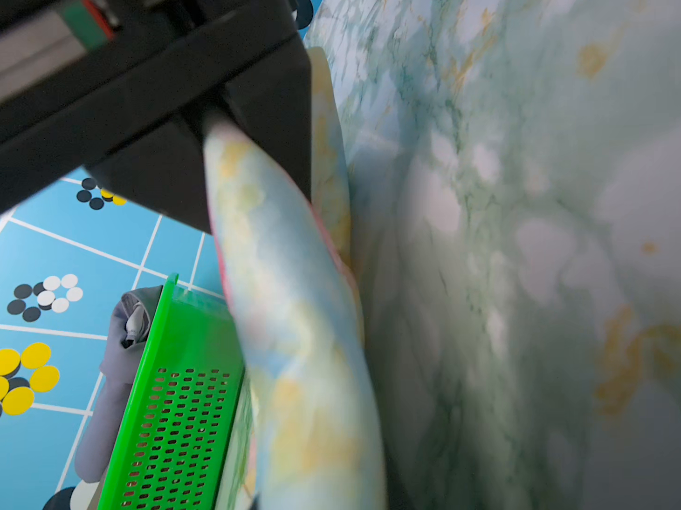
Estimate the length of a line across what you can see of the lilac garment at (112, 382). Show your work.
True span ≈ 25.6 cm
Edge pixels: (83, 479), (141, 289)
Apparent span = √((141 - 83)² + (479 - 289)²) = 199 px
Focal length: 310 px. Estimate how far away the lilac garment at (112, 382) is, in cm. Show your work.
Depth = focal length × true span / apparent span = 310 × 25.6 / 199 = 39.9 cm
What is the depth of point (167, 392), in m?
0.292
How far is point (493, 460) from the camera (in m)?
0.084
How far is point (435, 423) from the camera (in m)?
0.076
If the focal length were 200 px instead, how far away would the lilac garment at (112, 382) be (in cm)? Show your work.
Depth = focal length × true span / apparent span = 200 × 25.6 / 199 = 25.7 cm
